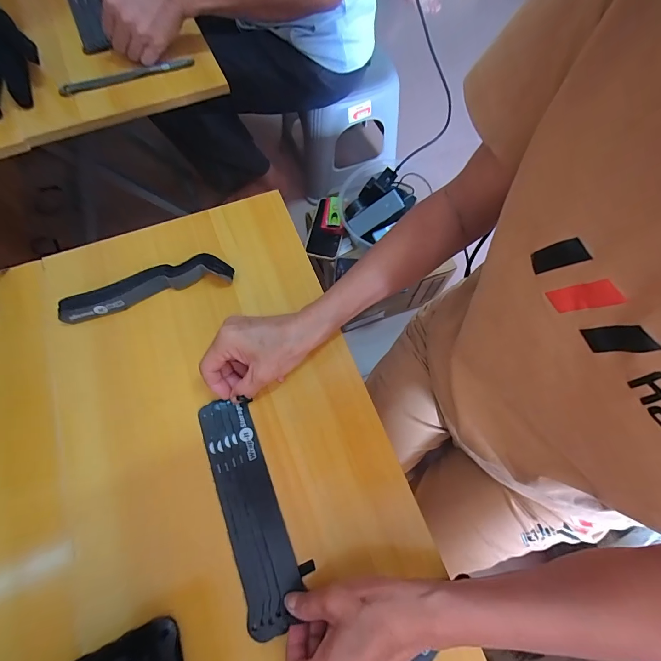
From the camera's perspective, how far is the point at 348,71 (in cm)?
70.9

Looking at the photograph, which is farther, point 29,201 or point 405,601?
point 29,201

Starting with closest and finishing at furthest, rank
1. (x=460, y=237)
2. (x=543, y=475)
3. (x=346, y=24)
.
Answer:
1. (x=543, y=475)
2. (x=460, y=237)
3. (x=346, y=24)

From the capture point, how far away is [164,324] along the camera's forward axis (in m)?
0.388

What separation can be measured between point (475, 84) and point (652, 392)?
22.9 cm

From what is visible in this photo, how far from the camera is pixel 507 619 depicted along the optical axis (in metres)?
0.223

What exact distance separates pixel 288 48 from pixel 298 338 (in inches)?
25.37

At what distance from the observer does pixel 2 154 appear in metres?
0.474

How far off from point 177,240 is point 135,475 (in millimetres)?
262

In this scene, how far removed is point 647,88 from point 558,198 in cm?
5.7

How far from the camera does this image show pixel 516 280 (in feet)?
0.789

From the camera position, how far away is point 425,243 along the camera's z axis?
13.51 inches

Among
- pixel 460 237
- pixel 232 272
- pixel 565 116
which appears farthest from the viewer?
pixel 232 272

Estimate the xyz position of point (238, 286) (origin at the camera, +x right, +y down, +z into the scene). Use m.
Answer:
(-0.107, -0.051, 0.397)

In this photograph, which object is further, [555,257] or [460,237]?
[460,237]

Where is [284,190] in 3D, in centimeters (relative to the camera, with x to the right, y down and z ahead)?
(-14.2, -43.0, 105.1)

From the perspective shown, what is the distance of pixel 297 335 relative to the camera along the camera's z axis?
307 mm

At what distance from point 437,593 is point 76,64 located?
2.774 feet

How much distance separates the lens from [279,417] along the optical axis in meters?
0.342

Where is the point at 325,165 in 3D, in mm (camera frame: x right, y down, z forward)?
(-17, -583, 1208)

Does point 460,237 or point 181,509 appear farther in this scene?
point 460,237

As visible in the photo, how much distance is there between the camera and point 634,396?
187mm

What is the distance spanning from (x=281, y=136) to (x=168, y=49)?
1.995ft
